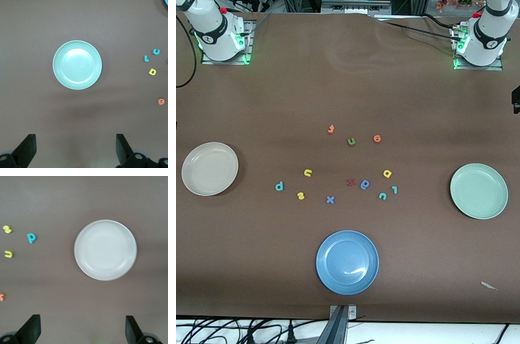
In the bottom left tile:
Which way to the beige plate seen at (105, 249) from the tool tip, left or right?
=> right
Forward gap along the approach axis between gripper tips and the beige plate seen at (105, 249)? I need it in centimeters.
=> 32.6 centimeters
